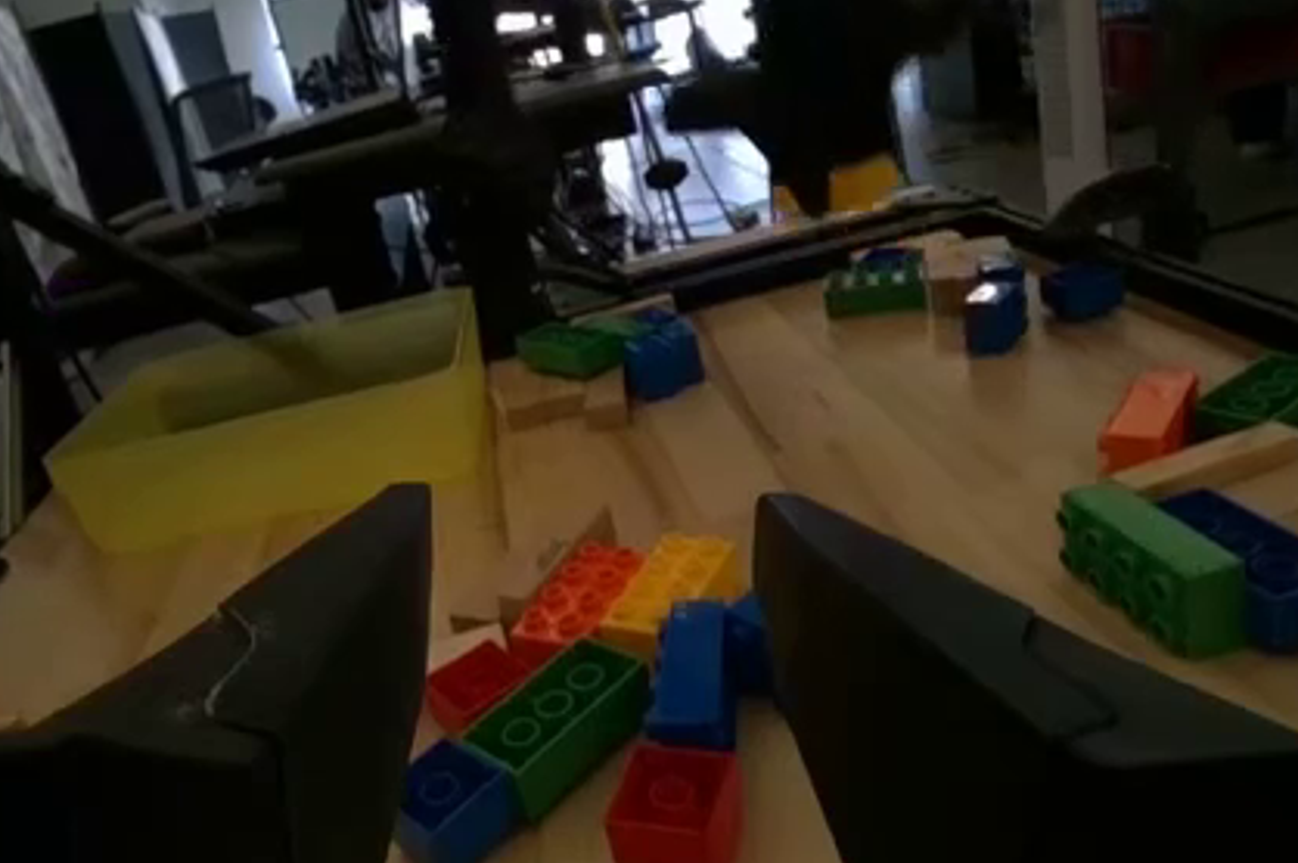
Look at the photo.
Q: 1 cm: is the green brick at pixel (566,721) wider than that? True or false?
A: true
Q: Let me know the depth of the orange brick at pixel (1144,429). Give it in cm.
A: 39.3 cm
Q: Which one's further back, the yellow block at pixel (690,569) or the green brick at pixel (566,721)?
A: the yellow block
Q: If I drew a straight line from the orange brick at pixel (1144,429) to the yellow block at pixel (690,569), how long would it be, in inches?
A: 7.3 in
